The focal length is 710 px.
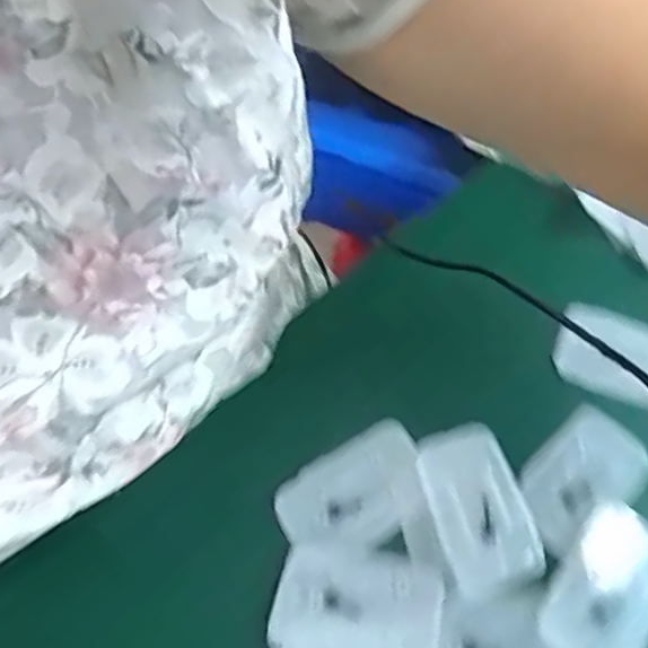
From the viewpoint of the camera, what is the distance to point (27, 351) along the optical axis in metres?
0.213

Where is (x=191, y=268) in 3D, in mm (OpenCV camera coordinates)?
(-35, -16, 207)

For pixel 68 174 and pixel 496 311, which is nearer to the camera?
pixel 68 174

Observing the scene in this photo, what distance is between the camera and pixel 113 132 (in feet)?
0.597

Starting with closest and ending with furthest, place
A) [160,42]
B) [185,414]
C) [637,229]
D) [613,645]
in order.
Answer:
[160,42] < [185,414] < [613,645] < [637,229]

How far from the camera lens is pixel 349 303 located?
46.7cm

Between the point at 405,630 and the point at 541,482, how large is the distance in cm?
9.2

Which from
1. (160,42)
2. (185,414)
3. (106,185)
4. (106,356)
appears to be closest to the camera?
(160,42)

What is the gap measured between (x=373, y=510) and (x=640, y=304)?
19.1 centimetres

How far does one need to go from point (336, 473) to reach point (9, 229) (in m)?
0.196

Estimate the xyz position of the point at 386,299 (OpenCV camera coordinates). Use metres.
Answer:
(0.043, -0.016, 0.458)

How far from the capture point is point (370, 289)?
462 millimetres

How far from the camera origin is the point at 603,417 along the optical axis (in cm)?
34.9

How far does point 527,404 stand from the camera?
16.52 inches

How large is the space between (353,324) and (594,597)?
22.4 cm

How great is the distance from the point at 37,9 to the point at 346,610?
0.811 ft

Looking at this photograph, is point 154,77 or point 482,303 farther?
point 482,303

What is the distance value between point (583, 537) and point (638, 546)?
0.025 meters

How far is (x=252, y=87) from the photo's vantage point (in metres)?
0.173

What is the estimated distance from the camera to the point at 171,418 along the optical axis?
0.797 feet

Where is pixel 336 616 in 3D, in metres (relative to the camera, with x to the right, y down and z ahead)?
(0.008, 0.123, 0.308)

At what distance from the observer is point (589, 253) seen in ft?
1.321
